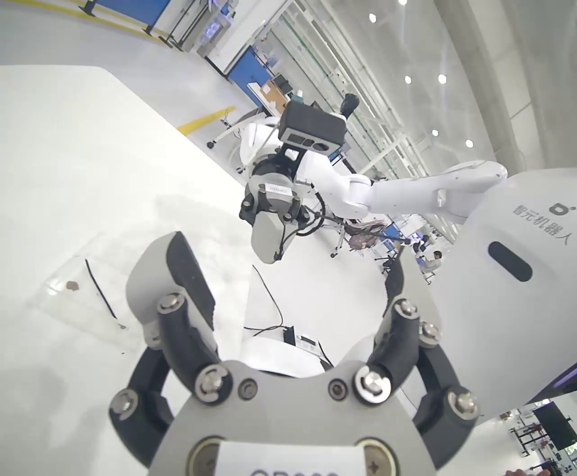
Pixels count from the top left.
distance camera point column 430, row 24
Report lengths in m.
About 3.50 meters.

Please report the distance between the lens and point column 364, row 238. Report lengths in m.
About 3.22 meters.

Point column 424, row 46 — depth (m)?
About 3.85 meters.

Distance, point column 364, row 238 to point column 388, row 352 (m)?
About 3.32 meters.

